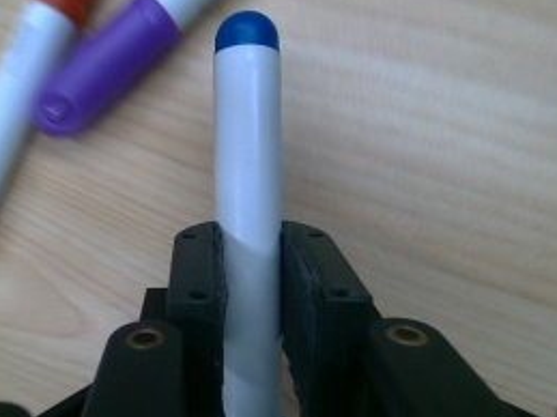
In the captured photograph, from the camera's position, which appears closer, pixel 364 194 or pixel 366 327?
pixel 366 327

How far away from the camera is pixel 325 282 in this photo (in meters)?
0.081

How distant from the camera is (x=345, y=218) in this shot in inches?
5.37

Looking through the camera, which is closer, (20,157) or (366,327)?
(366,327)

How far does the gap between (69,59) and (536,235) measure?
0.448ft

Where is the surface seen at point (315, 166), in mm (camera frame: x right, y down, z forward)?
(10, -12, 138)

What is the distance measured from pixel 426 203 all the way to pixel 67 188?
104 mm

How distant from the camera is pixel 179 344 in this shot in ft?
0.222

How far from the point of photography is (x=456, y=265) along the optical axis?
0.136m

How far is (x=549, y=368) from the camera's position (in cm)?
13.4

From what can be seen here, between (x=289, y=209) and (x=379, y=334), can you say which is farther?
(x=289, y=209)

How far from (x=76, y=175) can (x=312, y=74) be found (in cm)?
7.6

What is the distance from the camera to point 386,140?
0.140 meters

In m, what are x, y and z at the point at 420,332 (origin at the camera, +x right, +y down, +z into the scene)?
(0.021, 0.019, 0.075)

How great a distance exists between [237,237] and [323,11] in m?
0.082

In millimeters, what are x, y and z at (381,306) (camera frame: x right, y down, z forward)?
(28, 27, 134)

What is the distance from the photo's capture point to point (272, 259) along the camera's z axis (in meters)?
0.099

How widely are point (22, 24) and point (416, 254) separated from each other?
0.127m

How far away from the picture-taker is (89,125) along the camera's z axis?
0.444 ft

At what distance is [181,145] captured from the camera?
0.136 m

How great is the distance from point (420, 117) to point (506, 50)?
3.1 cm
